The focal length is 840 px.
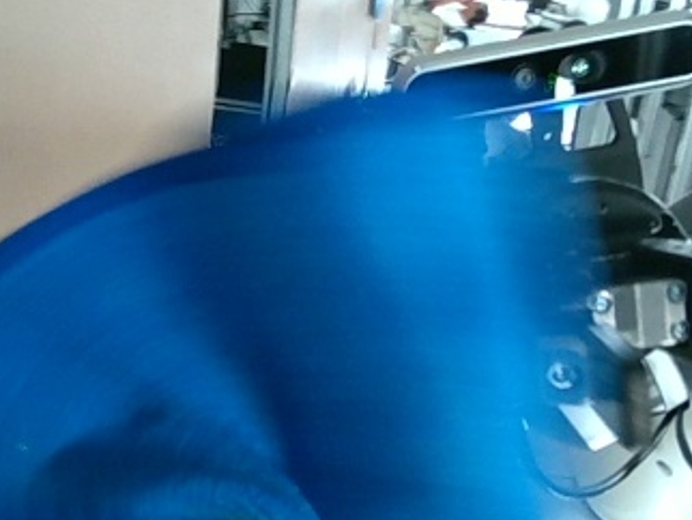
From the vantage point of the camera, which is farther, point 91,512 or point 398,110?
point 398,110

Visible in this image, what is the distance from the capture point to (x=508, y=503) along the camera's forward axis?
16.2cm

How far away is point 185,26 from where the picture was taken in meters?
1.349

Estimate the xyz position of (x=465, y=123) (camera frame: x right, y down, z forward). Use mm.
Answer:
(26, -29, 180)

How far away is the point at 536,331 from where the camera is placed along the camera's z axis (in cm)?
17.3

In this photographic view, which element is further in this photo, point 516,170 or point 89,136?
point 89,136

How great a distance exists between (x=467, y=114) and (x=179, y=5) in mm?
1206

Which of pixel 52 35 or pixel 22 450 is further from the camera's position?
pixel 52 35

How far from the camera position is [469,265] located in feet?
0.567

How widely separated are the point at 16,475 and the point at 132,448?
20 mm

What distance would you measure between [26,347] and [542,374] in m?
0.101

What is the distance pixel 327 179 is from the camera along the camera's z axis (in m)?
0.170

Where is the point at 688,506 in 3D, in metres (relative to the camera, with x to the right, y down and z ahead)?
(0.237, 0.170, 0.563)

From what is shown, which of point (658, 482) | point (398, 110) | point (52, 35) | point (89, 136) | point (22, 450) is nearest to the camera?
point (22, 450)

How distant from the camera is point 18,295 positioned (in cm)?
15.4

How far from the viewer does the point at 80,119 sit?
101.6 centimetres

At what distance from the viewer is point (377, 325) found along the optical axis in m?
0.165

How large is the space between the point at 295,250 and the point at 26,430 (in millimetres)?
60

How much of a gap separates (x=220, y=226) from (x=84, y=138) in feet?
3.048

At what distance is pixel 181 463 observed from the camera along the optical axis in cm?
15.1

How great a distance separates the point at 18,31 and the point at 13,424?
80.3cm

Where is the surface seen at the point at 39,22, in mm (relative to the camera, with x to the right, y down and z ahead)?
(-324, -250, 896)

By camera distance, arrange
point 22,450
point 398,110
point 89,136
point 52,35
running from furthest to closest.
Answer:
point 89,136 > point 52,35 > point 398,110 > point 22,450
